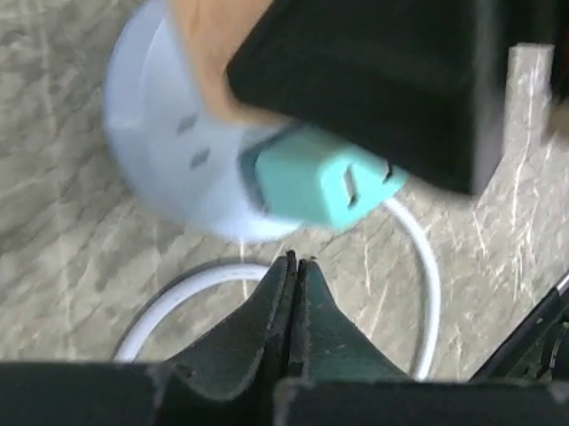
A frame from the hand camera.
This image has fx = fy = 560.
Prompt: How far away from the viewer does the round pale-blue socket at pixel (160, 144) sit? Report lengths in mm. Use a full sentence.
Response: The range from the camera to the round pale-blue socket at pixel (160, 144) is 193mm.

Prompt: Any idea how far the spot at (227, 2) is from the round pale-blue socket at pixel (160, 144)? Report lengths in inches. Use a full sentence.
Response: Measured in 3D, the distance from the spot at (227, 2) to the round pale-blue socket at pixel (160, 144) is 2.4in.

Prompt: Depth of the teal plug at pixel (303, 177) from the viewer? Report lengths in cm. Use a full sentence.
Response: The camera is separated from the teal plug at pixel (303, 177) by 17.4cm.

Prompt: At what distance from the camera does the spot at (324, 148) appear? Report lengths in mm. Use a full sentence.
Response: The spot at (324, 148) appears at a camera distance of 171mm.

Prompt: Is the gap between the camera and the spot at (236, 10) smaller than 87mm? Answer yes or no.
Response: no

